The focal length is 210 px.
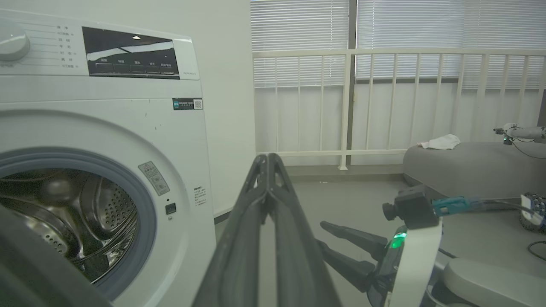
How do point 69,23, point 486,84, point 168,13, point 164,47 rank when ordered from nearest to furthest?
point 69,23 < point 164,47 < point 168,13 < point 486,84

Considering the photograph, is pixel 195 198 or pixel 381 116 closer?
pixel 195 198

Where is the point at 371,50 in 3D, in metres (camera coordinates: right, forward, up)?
(0.785, 1.621, 0.773)

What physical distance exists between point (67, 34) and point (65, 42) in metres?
0.015

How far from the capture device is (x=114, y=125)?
0.369 m

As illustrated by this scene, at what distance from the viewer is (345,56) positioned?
1672mm

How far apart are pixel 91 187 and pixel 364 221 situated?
1.311m

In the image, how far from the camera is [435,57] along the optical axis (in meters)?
1.588

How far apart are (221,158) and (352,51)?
4.319 feet

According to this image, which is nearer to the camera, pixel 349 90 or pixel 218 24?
pixel 218 24

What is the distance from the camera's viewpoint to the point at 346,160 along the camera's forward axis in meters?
1.912

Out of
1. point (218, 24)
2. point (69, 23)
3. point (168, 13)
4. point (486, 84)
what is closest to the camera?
point (69, 23)

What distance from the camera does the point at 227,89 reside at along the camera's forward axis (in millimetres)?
1192

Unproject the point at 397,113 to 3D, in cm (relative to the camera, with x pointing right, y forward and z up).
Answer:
(106.7, 174.7, 29.1)

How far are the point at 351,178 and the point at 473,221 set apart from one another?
0.935m

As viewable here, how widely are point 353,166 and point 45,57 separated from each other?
2.010 m

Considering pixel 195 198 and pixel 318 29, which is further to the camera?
pixel 318 29

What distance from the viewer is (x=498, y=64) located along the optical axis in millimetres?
1510

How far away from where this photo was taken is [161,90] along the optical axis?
0.413 meters

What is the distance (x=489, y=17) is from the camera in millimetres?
1465

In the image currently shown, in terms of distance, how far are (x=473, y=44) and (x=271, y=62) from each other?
1595 mm

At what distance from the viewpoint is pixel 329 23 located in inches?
64.72

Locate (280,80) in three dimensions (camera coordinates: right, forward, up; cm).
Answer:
(8.0, 181.0, 58.7)
